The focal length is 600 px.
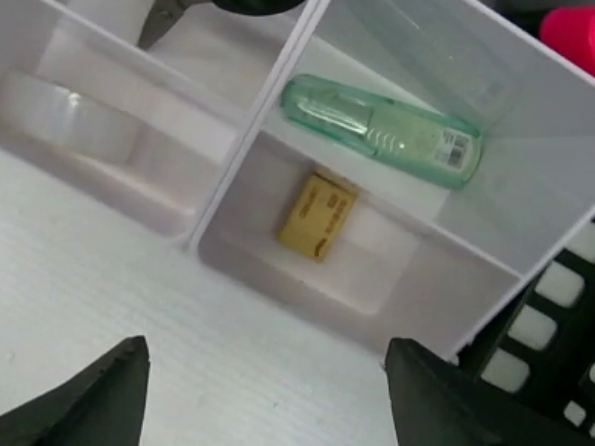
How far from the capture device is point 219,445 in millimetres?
273

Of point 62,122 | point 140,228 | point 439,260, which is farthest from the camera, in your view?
point 140,228

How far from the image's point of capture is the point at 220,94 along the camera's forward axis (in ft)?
0.827

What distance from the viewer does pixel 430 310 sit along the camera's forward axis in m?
0.223

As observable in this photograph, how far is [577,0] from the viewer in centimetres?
20.1

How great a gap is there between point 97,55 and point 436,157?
0.146 metres

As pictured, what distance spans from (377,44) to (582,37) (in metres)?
0.073

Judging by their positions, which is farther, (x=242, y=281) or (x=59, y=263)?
(x=59, y=263)

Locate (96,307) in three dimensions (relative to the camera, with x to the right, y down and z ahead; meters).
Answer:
(-0.090, 0.038, 0.262)

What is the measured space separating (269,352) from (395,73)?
5.21 inches

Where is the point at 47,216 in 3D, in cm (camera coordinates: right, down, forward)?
(-10.9, -0.3, 25.6)

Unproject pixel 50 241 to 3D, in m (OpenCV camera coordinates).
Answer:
(-0.108, 0.008, 0.257)

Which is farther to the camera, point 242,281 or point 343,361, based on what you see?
point 343,361

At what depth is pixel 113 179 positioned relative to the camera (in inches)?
9.88

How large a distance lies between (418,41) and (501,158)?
0.219 ft

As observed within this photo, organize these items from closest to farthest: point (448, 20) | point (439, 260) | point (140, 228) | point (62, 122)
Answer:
1. point (448, 20)
2. point (62, 122)
3. point (439, 260)
4. point (140, 228)

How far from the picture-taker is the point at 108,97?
0.249 meters

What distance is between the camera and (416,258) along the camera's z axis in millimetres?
264

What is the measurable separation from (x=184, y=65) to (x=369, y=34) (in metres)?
0.082

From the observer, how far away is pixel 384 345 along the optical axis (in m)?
0.244

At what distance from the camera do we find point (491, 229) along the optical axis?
213 millimetres

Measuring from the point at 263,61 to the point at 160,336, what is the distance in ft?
0.420
